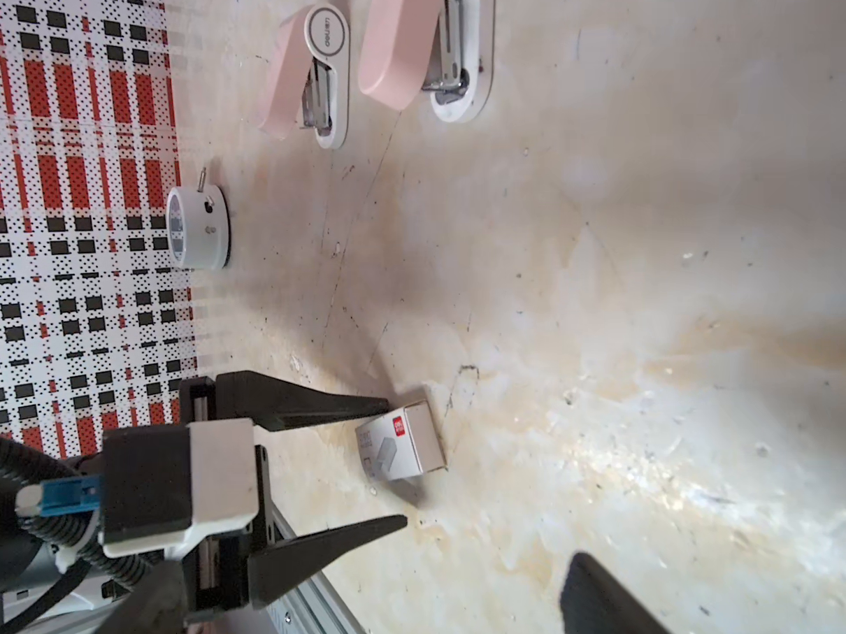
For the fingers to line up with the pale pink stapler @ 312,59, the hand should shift 1.1 inches left.
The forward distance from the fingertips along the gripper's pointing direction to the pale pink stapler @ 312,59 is 8.8 inches.
